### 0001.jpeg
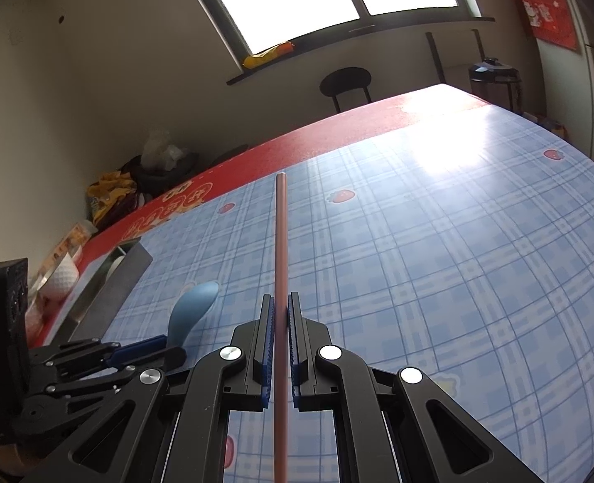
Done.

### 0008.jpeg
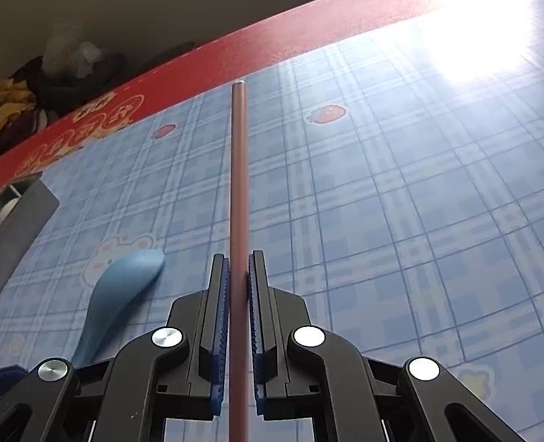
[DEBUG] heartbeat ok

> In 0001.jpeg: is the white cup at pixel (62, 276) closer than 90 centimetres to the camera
Yes
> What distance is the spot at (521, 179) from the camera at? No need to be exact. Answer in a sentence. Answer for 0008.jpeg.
The depth is 15 centimetres.
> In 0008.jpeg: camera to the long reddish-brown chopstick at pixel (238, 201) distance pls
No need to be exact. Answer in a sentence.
That's 14 centimetres.
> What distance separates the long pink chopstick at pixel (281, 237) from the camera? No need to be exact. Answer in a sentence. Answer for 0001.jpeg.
That's 15 centimetres.
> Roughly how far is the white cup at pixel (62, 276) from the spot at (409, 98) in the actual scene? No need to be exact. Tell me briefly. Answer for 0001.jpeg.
Around 89 centimetres, point to point.
